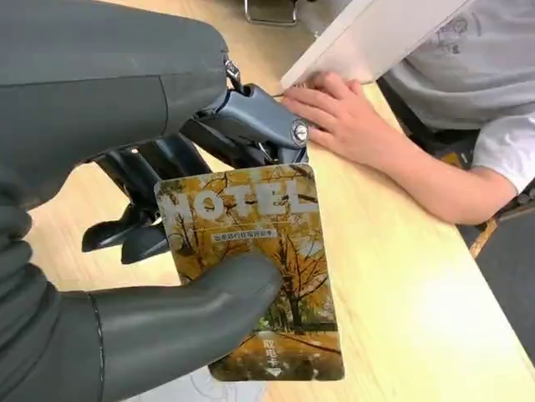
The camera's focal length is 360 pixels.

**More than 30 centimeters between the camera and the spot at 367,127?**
yes

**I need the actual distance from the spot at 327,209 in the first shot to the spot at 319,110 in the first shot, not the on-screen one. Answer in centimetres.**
11.3 centimeters

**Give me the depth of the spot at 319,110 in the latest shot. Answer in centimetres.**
41.4 centimeters

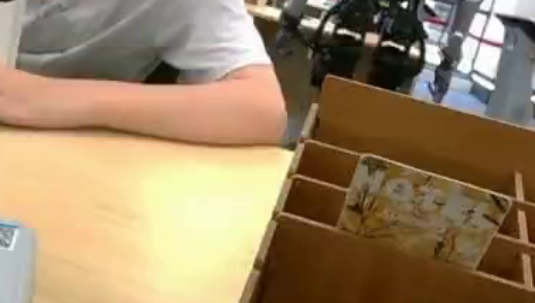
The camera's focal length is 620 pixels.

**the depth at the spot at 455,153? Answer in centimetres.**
26.3 centimeters

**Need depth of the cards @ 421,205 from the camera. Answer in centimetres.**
20.5 centimeters

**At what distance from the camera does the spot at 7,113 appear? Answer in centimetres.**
47.5 centimeters

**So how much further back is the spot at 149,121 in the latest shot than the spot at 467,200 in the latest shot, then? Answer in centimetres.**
32.4 centimeters

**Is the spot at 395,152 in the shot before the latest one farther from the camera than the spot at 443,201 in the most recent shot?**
yes

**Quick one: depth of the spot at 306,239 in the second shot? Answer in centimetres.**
22.1 centimeters

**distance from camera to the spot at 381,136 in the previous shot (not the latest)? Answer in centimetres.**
42.6 centimeters

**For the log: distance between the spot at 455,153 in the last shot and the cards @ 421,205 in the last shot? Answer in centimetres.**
6.7 centimeters

